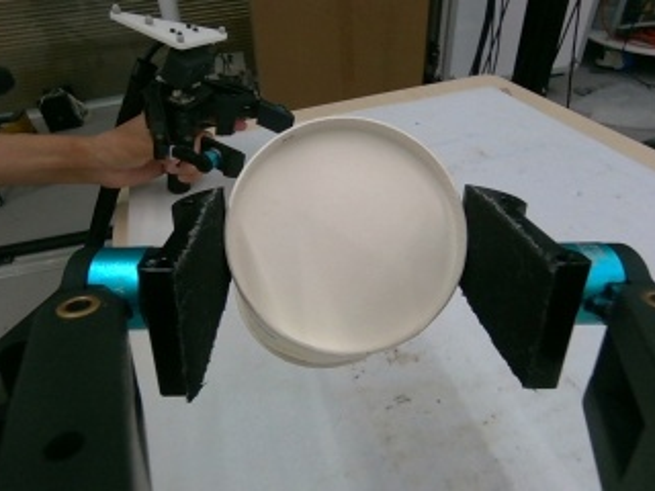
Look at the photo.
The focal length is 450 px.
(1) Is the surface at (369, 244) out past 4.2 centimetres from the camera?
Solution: yes
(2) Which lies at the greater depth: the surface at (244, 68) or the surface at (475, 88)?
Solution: Between the surface at (244, 68) and the surface at (475, 88), the one lying at greater depth is the surface at (244, 68).
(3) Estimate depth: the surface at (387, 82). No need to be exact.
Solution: From where the picture was taken, the surface at (387, 82) is about 201 centimetres away.
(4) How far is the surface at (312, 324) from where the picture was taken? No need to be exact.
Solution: The distance between the lens and the surface at (312, 324) is 10 centimetres.
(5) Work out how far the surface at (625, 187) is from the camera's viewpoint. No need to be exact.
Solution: In this image, the depth of the surface at (625, 187) is roughly 43 centimetres.
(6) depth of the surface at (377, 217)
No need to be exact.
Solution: The distance between the camera and the surface at (377, 217) comes out to 10 centimetres.
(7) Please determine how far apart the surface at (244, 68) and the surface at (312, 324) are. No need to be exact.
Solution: The surface at (244, 68) and the surface at (312, 324) are 235 centimetres apart.
